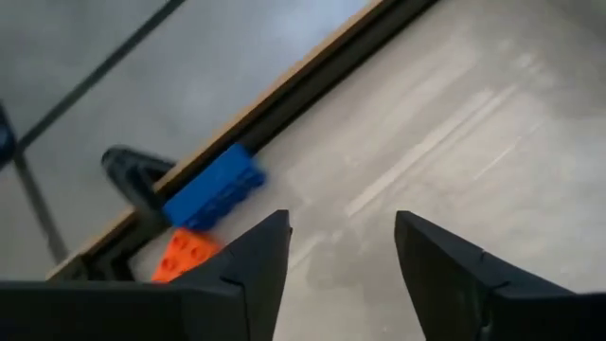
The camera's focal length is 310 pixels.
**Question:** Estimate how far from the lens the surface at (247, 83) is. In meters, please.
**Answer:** 1.236 m

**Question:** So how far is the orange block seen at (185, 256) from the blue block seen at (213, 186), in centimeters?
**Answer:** 5.3 cm

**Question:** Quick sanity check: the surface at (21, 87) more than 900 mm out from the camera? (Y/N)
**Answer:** Y

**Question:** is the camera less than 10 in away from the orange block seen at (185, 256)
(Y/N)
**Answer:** Y

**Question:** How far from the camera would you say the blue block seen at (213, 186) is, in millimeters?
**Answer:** 197 mm

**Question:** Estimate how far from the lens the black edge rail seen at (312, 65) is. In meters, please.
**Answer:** 0.218 m

